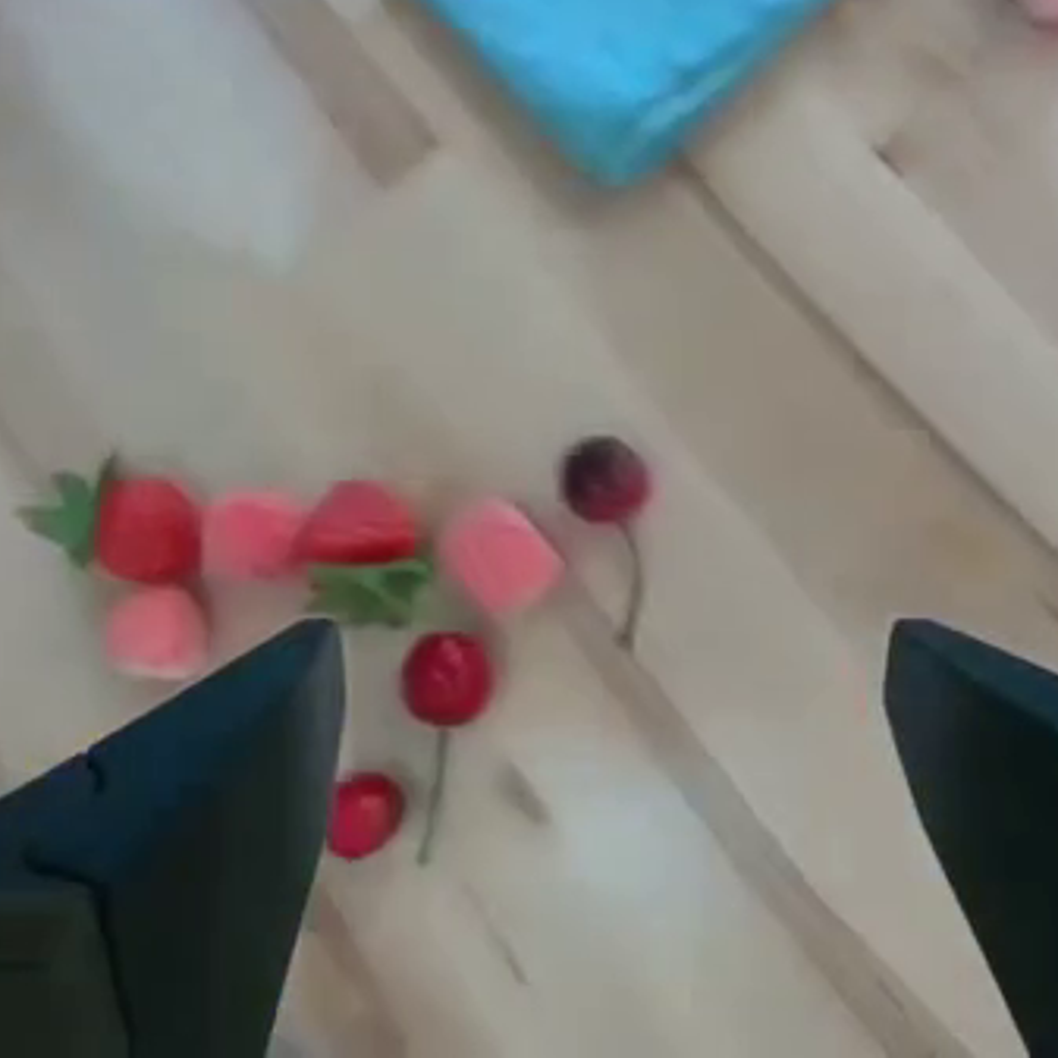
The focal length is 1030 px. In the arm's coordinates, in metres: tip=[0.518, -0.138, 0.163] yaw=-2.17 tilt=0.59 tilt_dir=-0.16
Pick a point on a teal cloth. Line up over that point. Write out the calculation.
Teal cloth: pixel (620, 20)
Spot straight below the gripper: (761, 668)
Gap right in the picture ≈ -0.031 m
Gap up in the picture ≈ 0.179 m
Picture right, in the arm's axes = (cos(yaw), sin(yaw)) = (cos(-2.17), sin(-2.17)) = (-0.564, -0.826)
Picture up, in the arm's axes = (-sin(yaw), cos(yaw)) = (0.826, -0.564)
Move = gap right · picture right + gap up · picture up = -0.031 · (-0.564, -0.826) + 0.179 · (0.826, -0.564) = (0.165, -0.075) m
Goal = tip + move = (0.518, -0.138) + (0.165, -0.075) = (0.683, -0.213) m
Length of the move = √(0.165² + (-0.075)²) = 0.181 m
Already lined up (within 0.02 m)? 0.181 ≥ 0.02, so no
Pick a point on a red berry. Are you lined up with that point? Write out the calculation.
Red berry: pixel (368, 805)
Spot straight below the gripper: (761, 668)
Gap right in the picture ≈ -0.099 m
Gap up in the picture ≈ -0.035 m
Picture right, in the arm's axes = (cos(yaw), sin(yaw)) = (cos(-2.17), sin(-2.17)) = (-0.564, -0.826)
Picture up, in the arm's axes = (-sin(yaw), cos(yaw)) = (0.826, -0.564)
Move = gap right · picture right + gap up · picture up = -0.099 · (-0.564, -0.826) + (-0.035) · (0.826, -0.564) = (0.027, 0.102) m
Goal = tip + move = (0.518, -0.138) + (0.027, 0.102) = (0.545, -0.036) m
Length of the move = √(0.027² + 0.102²) = 0.106 m
Lined up (within 0.02 m)? 0.106 ≥ 0.02, so no
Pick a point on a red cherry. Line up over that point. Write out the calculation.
Red cherry: pixel (604, 475)
Spot straight below the gripper: (761, 668)
Gap right in the picture ≈ -0.037 m
Gap up in the picture ≈ 0.049 m
Picture right, in the arm's axes = (cos(yaw), sin(yaw)) = (cos(-2.17), sin(-2.17)) = (-0.564, -0.826)
Picture up, in the arm's axes = (-sin(yaw), cos(yaw)) = (0.826, -0.564)
Move = gap right · picture right + gap up · picture up = -0.037 · (-0.564, -0.826) + 0.049 · (0.826, -0.564) = (0.061, 0.003) m
Goal = tip + move = (0.518, -0.138) + (0.061, 0.003) = (0.579, -0.135) m
Length of the move = √(0.061² + 0.003²) = 0.061 m
Already lined up (within 0.02 m)? 0.061 ≥ 0.02, so no
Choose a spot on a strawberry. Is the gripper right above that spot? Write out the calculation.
Strawberry: pixel (359, 529)
Spot straight below the gripper: (761, 668)
Gap right in the picture ≈ -0.101 m
Gap up in the picture ≈ 0.036 m
Picture right, in the arm's axes = (cos(yaw), sin(yaw)) = (cos(-2.17), sin(-2.17)) = (-0.564, -0.826)
Picture up, in the arm's axes = (-sin(yaw), cos(yaw)) = (0.826, -0.564)
Move = gap right · picture right + gap up · picture up = -0.101 · (-0.564, -0.826) + 0.036 · (0.826, -0.564) = (0.087, 0.063) m
Goal = tip + move = (0.518, -0.138) + (0.087, 0.063) = (0.605, -0.075) m
Length of the move = √(0.087² + 0.063²) = 0.107 m
Lined up (within 0.02 m)? 0.107 ≥ 0.02, so no
